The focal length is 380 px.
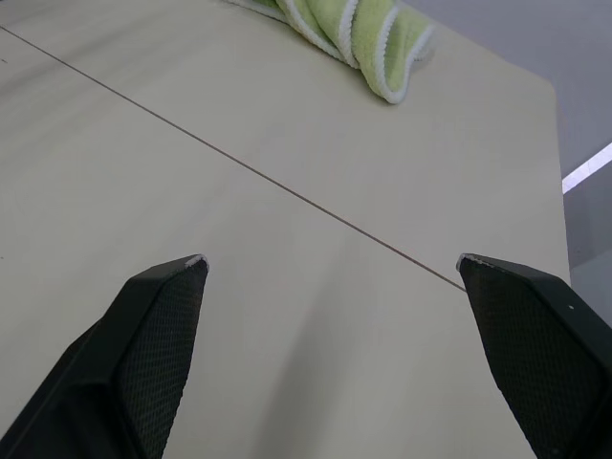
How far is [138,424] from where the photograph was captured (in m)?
0.061

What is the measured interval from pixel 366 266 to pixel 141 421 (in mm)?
185

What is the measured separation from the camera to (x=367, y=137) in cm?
31.6

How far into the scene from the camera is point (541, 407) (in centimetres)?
6.7

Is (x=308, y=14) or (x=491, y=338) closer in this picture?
(x=491, y=338)

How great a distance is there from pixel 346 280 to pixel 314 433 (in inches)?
3.38

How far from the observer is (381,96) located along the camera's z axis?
1.127ft

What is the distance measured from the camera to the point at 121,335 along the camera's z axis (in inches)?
2.38

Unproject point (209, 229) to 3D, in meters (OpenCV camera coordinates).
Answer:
(-0.057, -0.001, 0.218)

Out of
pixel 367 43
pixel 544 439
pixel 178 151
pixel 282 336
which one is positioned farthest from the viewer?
pixel 367 43

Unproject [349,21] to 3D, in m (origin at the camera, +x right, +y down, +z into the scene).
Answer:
(0.039, -0.191, 0.339)

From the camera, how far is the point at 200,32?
33.3 cm

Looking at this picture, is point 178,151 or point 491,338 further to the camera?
point 178,151

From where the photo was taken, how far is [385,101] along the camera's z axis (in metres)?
0.357

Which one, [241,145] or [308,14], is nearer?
[241,145]

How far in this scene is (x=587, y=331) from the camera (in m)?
0.060

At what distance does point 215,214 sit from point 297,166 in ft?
0.244

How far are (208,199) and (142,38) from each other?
0.172m

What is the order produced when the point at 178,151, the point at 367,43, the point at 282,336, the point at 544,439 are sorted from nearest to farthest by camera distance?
the point at 544,439 → the point at 282,336 → the point at 178,151 → the point at 367,43

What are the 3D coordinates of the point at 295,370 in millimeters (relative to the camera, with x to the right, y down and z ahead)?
(-6, 68, 181)

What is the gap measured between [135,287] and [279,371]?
0.122m

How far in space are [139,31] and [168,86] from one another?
0.239 feet

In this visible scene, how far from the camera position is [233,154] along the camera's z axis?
25.8cm
